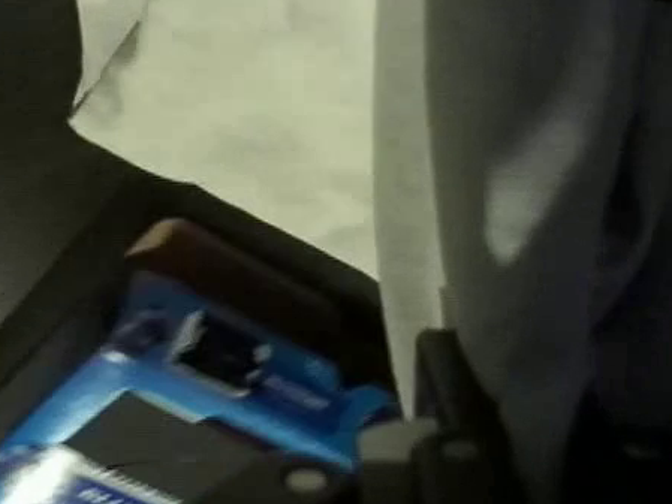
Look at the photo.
What's the range from the camera to point <454, 441>?

13.0 cm or so.

Is point <151, 295> more in the foreground than point <44, 476>?

yes

Tell me the distance between point <421, 431> and point <75, 171>.

Around 20.5 cm.

What's the depth of point <20, 118> in this frame?

30.6 cm or so.

Point <151, 295> to point <20, 118>, how far?

Around 6.3 cm, point to point.

Guess how far point <144, 177> is from the lens.

Maybe 32.2 cm.

Is point <75, 171> more than 10 cm from where the picture was taken?

yes

How far away does point <421, 431> sit from the point where this was shot?

Close to 14.0 cm.

